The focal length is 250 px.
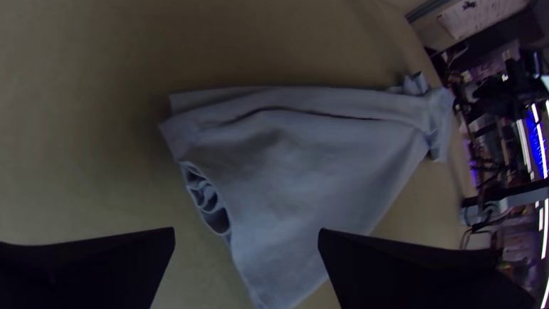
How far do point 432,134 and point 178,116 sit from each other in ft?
1.379

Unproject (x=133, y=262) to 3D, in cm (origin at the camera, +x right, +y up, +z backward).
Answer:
(-4.3, -3.4, -6.2)

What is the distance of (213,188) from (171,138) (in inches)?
2.09

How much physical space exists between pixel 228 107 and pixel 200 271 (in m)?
0.132

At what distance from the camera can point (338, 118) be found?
9.78 inches

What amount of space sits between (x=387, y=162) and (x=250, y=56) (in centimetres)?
21.3

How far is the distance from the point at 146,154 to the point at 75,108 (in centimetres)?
7.3

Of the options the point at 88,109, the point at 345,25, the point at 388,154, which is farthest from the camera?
the point at 345,25

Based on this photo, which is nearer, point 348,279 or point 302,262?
point 348,279

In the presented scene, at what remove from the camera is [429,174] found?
0.432 m

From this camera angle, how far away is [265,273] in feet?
0.613

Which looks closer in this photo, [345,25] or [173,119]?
[173,119]

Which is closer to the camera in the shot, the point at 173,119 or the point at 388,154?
the point at 173,119

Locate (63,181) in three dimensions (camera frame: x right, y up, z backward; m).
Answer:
(-0.151, -0.017, -0.129)

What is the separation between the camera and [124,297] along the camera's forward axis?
0.179ft

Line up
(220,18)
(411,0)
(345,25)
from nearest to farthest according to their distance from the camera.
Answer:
(220,18) < (345,25) < (411,0)

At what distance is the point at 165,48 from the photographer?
198 millimetres

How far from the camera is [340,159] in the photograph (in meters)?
0.248

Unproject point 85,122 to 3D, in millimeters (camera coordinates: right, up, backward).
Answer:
(-142, 27, -147)

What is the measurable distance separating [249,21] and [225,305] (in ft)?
0.989

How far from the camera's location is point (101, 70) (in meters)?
0.161

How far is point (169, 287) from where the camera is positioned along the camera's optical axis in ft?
0.499

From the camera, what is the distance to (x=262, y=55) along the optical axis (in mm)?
260
